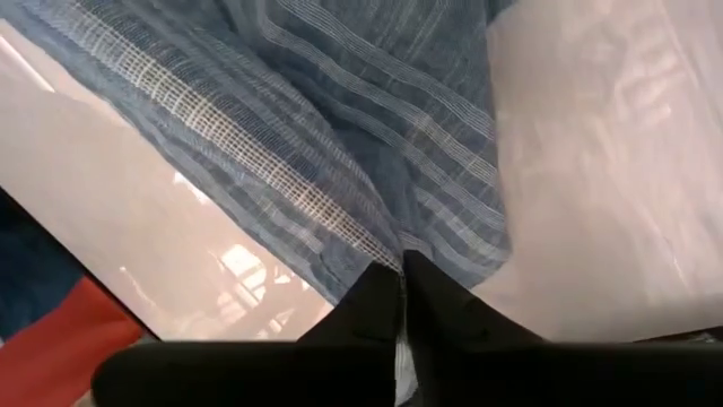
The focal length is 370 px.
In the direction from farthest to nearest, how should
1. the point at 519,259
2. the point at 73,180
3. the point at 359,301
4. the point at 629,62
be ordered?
the point at 73,180, the point at 519,259, the point at 629,62, the point at 359,301

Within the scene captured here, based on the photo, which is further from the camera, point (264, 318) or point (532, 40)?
point (264, 318)

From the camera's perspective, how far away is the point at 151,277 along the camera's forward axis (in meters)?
0.329

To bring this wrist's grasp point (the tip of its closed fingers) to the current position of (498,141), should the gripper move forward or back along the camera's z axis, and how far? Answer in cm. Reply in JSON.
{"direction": "forward", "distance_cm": 7.1}

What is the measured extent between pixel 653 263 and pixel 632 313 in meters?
0.036

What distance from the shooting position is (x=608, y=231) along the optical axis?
0.184 metres

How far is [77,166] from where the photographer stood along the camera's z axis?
0.281 meters

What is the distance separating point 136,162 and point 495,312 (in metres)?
0.272

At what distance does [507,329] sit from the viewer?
0.204 ft

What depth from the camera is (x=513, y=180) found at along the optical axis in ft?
0.613

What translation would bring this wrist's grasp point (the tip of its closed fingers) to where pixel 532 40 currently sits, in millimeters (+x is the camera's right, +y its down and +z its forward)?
(60, -87, 43)

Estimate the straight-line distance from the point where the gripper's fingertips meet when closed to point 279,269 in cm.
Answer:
18.1

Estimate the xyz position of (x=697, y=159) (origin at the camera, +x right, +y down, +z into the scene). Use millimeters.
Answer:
(143, -19, 155)

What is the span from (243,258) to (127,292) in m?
0.167

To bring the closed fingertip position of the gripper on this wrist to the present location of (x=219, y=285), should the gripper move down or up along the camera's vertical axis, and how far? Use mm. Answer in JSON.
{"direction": "down", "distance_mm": 48}

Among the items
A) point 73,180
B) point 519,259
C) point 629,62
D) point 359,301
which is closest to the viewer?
point 359,301

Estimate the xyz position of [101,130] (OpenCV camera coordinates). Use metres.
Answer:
(-0.183, -0.052, 0.253)

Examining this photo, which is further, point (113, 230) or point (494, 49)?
point (113, 230)

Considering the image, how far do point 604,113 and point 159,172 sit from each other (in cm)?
26.8

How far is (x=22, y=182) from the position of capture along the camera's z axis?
313 millimetres

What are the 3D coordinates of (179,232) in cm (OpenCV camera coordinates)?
(-14.4, 2.1, 28.5)

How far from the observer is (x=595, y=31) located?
0.472 feet

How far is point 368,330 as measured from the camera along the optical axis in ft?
0.201

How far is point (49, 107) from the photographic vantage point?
0.840 feet

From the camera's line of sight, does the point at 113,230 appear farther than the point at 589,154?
Yes

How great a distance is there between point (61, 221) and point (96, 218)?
0.048 metres

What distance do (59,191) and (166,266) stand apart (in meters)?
0.108
